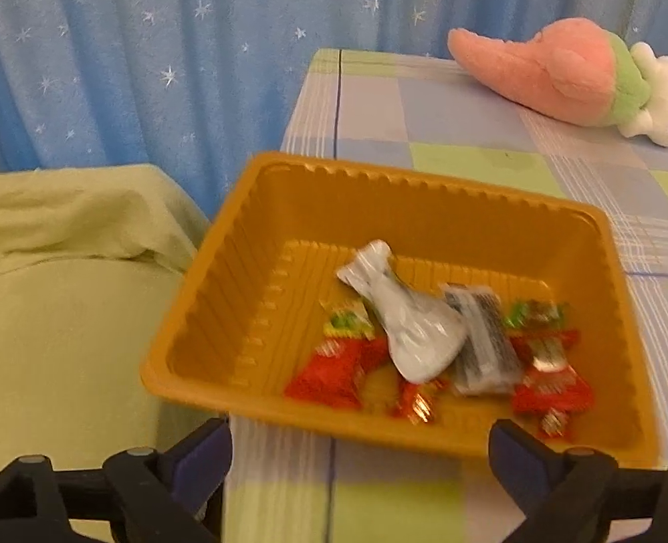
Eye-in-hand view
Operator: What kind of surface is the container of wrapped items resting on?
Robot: It is resting on a table covered with a checked cloth.
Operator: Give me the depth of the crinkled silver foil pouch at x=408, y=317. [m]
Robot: 0.306 m
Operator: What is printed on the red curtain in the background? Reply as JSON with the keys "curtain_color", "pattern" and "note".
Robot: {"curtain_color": "blue", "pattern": "white stars", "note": "The curtain is blue, not red."}
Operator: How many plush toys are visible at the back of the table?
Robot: One plush toy
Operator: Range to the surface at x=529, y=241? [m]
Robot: 0.355 m
